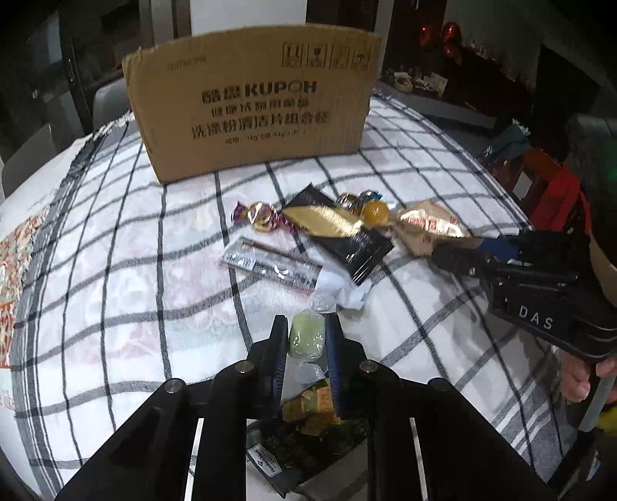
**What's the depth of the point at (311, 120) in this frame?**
8.2 inches

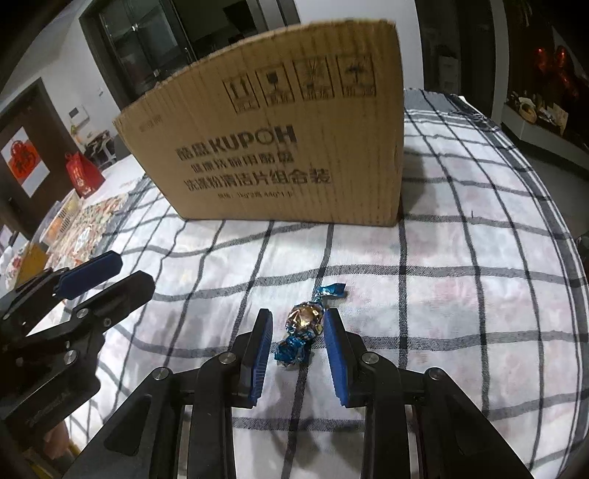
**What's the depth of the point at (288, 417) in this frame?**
4.4 inches

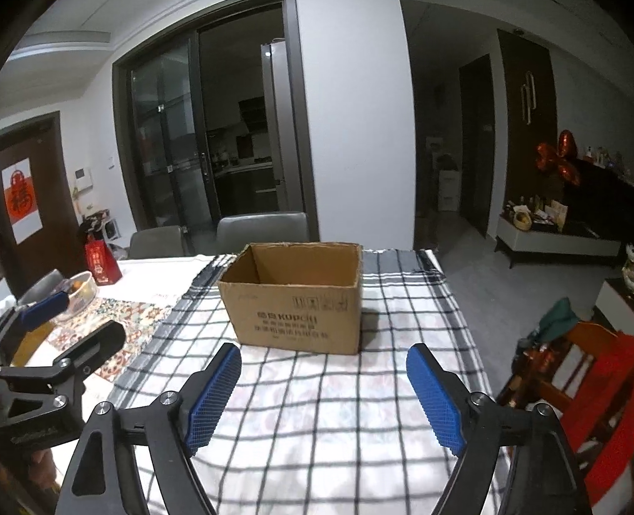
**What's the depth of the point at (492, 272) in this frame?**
72.3 inches

